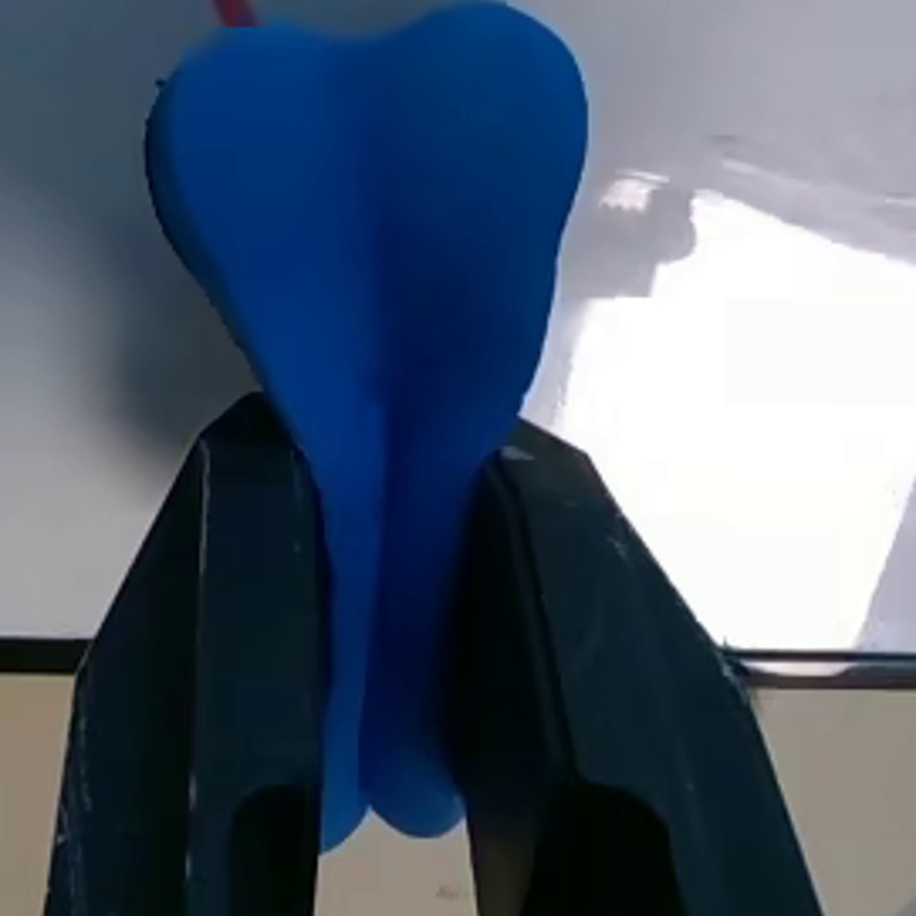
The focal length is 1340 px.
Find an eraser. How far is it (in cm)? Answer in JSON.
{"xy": [373, 272], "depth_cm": 10.5}
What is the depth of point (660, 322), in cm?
14.1
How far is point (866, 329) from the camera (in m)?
0.141
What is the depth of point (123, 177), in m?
0.133
